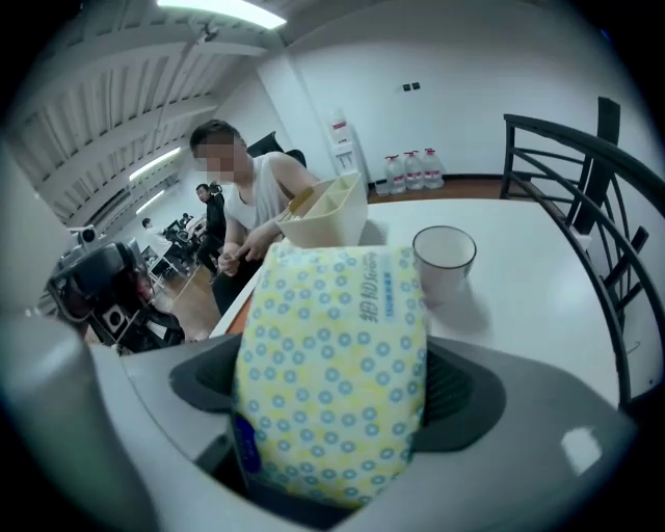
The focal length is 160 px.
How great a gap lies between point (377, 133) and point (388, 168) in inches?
20.29

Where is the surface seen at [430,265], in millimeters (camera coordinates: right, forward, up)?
(113, 163, -4)

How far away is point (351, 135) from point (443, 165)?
1.30 metres

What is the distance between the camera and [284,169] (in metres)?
0.53

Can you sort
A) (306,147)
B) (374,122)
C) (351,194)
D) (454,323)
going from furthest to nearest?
(306,147)
(374,122)
(351,194)
(454,323)

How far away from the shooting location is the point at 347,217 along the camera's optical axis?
29.0 cm

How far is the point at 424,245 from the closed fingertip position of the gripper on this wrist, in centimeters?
19.1

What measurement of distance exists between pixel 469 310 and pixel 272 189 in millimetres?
680

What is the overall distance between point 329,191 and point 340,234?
127mm

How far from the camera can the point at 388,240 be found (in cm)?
35.2

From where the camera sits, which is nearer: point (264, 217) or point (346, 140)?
point (264, 217)

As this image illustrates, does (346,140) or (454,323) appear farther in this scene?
(346,140)

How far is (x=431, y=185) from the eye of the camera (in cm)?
176.1

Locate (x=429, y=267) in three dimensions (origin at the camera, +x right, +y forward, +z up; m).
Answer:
(0.113, 0.165, -0.006)

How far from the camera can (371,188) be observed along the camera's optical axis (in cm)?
227.3

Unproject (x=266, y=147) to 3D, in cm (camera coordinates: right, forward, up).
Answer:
(-37.7, 74.1, 66.0)

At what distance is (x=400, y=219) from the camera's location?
0.39 meters

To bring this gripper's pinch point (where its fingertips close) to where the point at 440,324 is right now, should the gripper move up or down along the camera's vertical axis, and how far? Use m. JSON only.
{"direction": "down", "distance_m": 0.038}

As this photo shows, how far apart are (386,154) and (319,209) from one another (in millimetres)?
2221

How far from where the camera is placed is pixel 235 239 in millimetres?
692

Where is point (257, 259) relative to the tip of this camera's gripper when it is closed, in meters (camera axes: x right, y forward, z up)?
(-0.274, 0.447, 0.064)

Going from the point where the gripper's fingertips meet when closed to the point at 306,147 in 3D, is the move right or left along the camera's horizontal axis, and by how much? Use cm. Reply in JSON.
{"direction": "left", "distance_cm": 39.1}

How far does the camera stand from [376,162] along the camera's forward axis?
6.508ft

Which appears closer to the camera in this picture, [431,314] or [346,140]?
[431,314]

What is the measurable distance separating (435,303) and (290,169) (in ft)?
2.00

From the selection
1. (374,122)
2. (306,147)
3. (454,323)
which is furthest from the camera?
(306,147)

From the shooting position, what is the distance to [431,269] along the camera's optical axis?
16.5 cm
